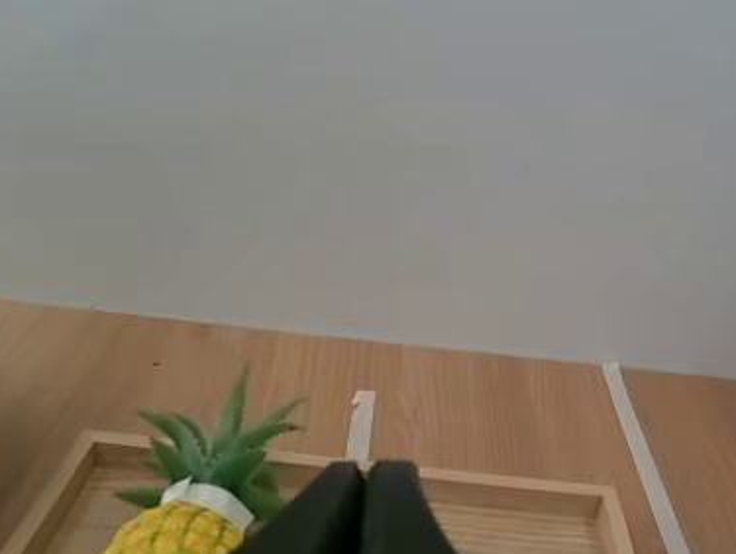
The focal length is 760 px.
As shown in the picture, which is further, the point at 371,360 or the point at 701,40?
the point at 371,360

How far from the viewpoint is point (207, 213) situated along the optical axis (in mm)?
488

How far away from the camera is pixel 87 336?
49.6 centimetres

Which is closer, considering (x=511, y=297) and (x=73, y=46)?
(x=73, y=46)

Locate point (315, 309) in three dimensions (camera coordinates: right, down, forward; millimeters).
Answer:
(-34, 22, 512)

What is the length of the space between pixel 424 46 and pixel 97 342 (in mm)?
270

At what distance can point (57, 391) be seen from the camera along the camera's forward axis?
444mm

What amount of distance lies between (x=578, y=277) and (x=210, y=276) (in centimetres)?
23.9

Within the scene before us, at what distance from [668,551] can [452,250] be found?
8.60 inches

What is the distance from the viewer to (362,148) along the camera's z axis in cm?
45.9

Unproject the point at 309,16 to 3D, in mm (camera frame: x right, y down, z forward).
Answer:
(-31, -144, 428)

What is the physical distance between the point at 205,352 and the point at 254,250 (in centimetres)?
7.1

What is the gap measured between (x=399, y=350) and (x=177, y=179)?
177 mm

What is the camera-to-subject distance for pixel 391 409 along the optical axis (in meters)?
0.45

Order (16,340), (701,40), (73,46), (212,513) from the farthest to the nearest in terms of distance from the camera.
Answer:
(16,340)
(73,46)
(701,40)
(212,513)

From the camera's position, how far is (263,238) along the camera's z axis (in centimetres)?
49.3

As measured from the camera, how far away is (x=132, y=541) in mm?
267

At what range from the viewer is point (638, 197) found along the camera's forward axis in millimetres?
456

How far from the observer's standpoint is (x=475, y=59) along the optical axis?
0.43m

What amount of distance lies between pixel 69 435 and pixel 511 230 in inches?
10.84

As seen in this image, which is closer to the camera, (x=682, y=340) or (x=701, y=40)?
(x=701, y=40)

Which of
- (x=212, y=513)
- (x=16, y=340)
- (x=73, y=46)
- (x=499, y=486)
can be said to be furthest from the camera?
(x=16, y=340)

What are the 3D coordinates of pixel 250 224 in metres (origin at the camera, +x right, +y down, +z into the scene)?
(-0.072, -0.032, 0.489)
